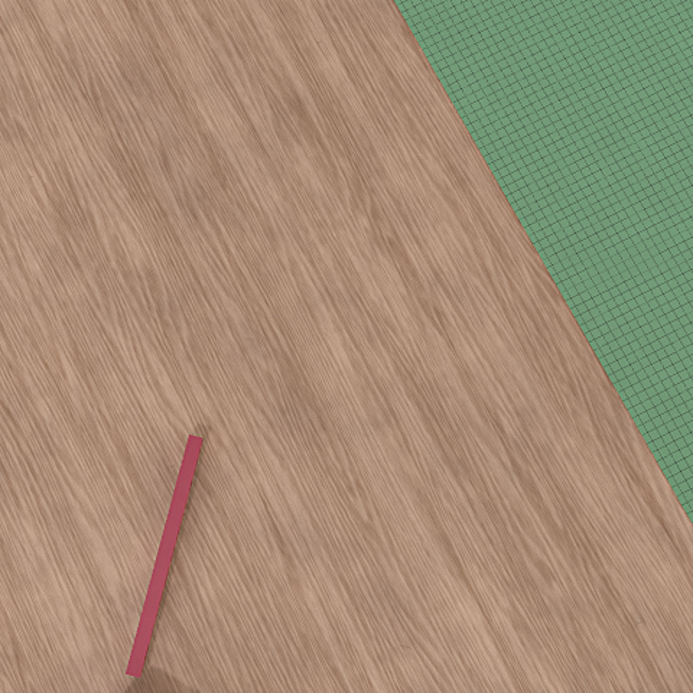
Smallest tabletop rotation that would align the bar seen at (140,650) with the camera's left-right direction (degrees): 77°
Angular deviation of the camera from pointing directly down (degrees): 12°
